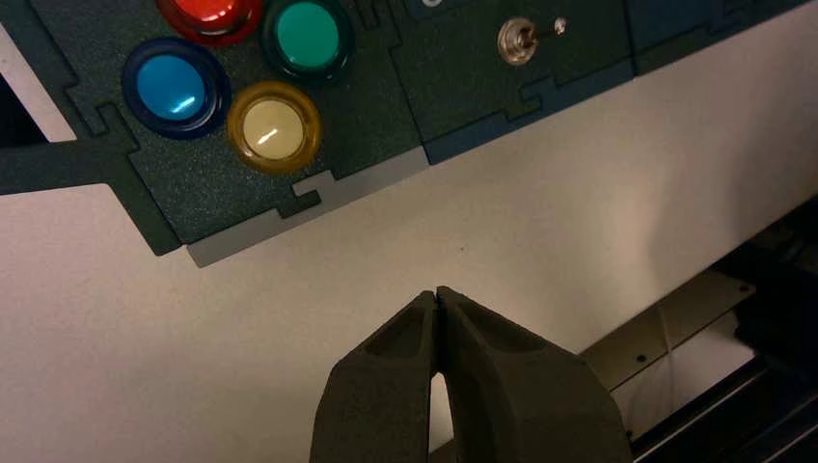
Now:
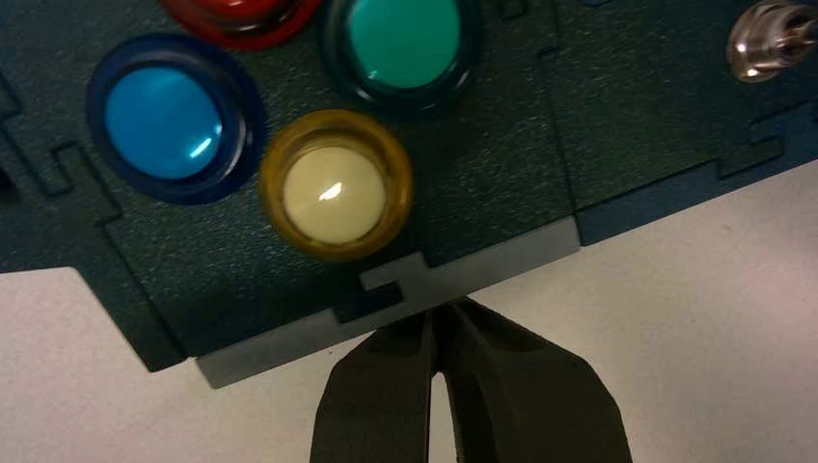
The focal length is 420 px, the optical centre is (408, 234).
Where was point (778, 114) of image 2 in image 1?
moved
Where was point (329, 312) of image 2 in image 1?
moved
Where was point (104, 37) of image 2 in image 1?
moved
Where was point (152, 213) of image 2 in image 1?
moved
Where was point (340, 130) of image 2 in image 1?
moved
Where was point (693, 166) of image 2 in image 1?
moved
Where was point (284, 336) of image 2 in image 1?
moved
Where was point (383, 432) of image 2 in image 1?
on the gripper
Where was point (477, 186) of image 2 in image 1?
moved
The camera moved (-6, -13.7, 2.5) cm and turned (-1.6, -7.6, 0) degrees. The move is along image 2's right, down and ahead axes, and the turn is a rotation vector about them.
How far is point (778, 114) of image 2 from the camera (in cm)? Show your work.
Same point in image 1: it moved, so can't triangulate
Depth ≈ 10.2 cm
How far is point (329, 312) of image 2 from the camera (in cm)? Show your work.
Same point in image 1: it moved, so can't triangulate
Depth ≈ 10.3 cm
